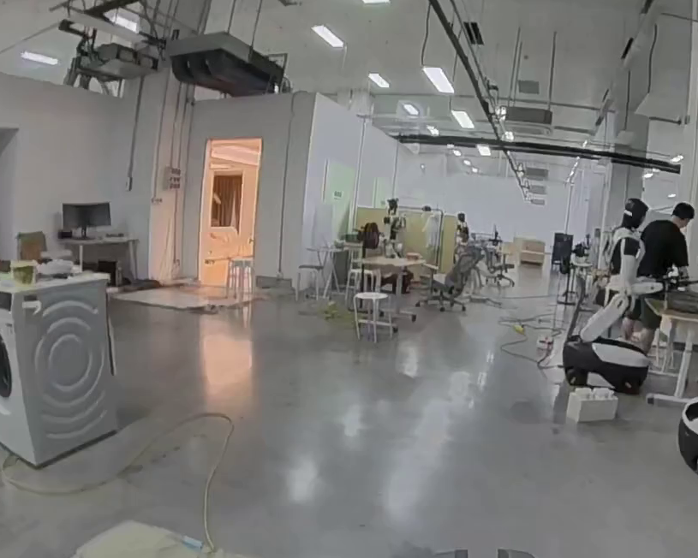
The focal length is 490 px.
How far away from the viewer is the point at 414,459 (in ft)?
7.89

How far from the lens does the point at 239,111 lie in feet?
23.81

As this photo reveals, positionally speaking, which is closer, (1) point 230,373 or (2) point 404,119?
(1) point 230,373

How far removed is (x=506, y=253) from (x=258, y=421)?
475.4 centimetres

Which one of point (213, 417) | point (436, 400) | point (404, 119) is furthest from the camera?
point (404, 119)

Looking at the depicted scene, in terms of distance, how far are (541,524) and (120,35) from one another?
24.057 ft

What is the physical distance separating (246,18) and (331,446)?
6.29 metres

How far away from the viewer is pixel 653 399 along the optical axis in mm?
3141

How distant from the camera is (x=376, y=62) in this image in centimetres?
738.4

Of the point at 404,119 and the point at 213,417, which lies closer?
the point at 213,417

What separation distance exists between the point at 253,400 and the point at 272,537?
5.032 feet

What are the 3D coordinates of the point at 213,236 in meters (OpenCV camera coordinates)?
(-2.117, -0.677, 7.536)

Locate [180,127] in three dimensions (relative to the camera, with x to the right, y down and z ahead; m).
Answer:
(-2.696, -2.345, 7.287)

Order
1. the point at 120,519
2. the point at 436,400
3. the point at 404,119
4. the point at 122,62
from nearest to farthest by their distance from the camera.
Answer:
the point at 120,519 < the point at 436,400 < the point at 122,62 < the point at 404,119

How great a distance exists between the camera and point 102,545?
91.8cm

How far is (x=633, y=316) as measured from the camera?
357.1 centimetres

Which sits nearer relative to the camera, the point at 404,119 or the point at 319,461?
the point at 319,461

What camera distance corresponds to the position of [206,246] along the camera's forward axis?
7459 mm

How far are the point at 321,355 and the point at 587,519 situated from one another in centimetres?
285.7

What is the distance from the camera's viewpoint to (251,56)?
6.47 m

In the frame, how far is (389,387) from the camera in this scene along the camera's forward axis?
354.0cm

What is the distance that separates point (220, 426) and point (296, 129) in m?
5.16

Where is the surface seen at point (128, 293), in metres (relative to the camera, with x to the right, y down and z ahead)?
(-3.169, 0.121, 6.683)
